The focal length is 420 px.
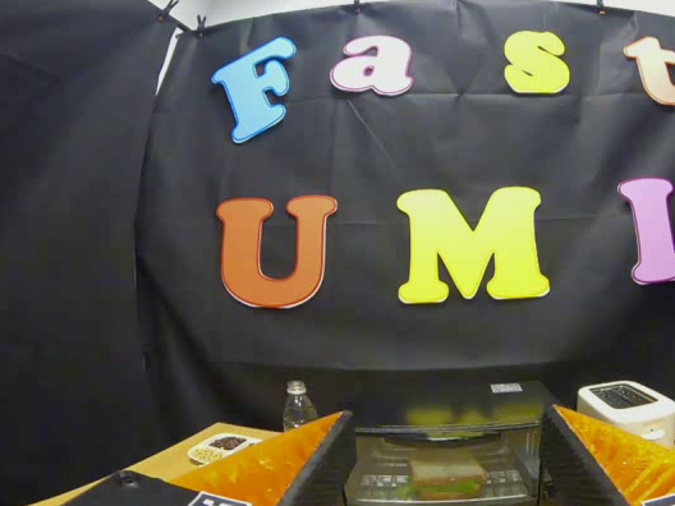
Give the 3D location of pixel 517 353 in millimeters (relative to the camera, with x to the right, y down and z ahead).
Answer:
(370, 250, 784)

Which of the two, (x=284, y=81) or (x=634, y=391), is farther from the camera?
(x=284, y=81)

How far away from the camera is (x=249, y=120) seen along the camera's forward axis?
102.3 centimetres

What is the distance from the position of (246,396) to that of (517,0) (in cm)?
145.6

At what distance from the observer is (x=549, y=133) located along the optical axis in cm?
86.5

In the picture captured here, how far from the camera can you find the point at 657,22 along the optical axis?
766mm

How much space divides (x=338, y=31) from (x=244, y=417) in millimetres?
1188

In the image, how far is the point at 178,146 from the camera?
1.00m

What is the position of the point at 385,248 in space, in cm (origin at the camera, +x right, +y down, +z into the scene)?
(10.5, -1.1, 90.0)

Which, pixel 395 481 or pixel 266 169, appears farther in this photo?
pixel 266 169

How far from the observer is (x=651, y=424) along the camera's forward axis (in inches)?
14.73

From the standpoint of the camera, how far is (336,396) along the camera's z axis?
862 mm

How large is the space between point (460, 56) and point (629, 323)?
0.89 m

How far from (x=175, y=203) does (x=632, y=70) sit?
4.207 ft

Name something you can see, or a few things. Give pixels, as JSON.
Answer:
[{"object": "glass door", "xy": [448, 465]}]

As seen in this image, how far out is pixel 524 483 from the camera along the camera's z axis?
1.330ft

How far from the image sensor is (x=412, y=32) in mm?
978
